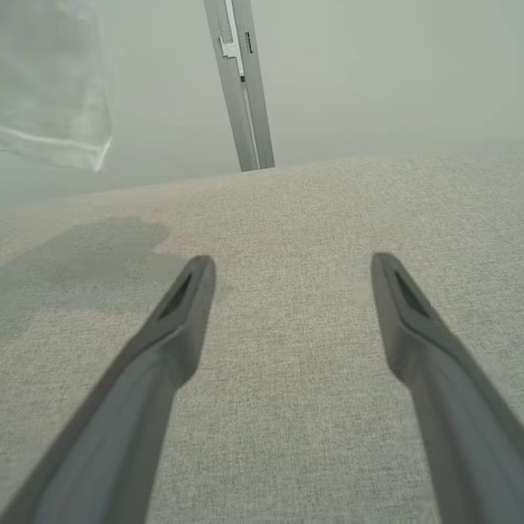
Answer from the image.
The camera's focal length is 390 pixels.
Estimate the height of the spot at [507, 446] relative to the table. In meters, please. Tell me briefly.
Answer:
The spot at [507, 446] is 0.151 meters above the table.
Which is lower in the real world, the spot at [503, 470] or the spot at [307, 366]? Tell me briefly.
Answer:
Of the spot at [503, 470] and the spot at [307, 366], the spot at [307, 366] is lower.
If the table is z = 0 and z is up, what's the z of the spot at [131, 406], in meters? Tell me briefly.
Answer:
The spot at [131, 406] is 0.157 meters above the table.
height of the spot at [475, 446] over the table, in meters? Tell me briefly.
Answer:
The spot at [475, 446] is 0.150 meters above the table.
